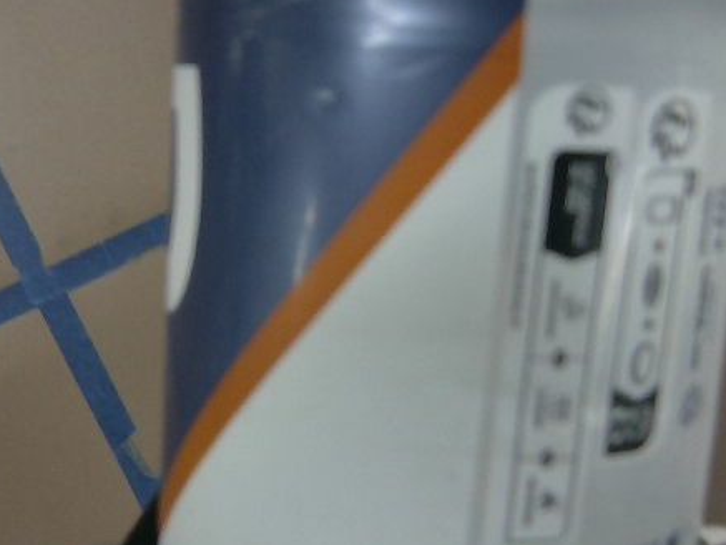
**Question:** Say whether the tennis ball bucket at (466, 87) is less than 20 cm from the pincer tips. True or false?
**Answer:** True

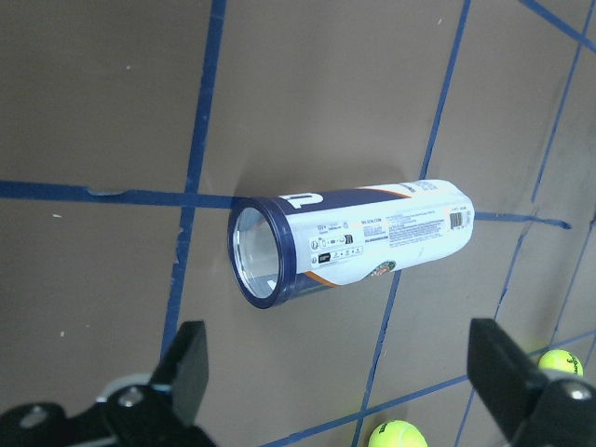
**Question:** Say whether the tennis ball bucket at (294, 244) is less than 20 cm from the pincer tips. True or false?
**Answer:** True

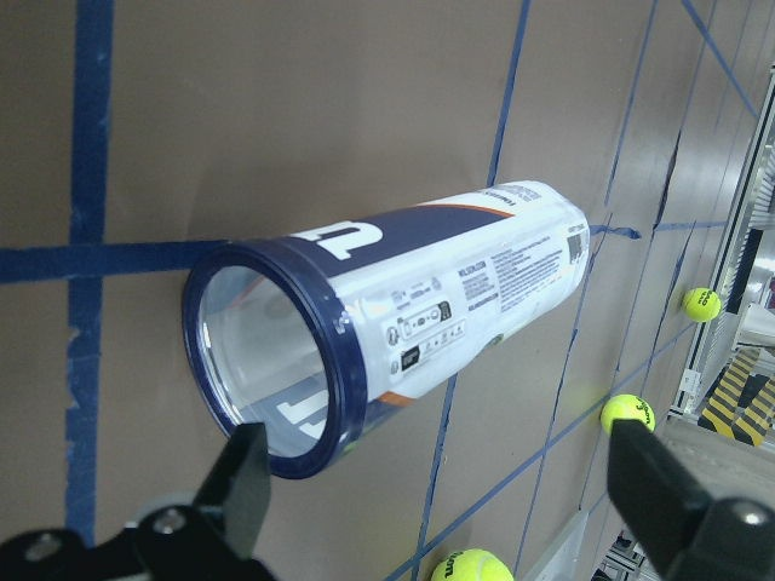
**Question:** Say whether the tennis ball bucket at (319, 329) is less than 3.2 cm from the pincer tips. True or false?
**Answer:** False

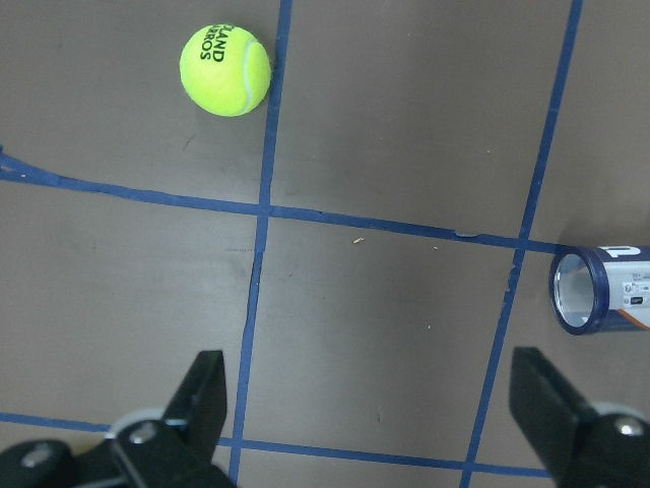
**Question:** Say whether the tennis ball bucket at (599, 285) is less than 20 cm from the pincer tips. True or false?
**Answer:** False

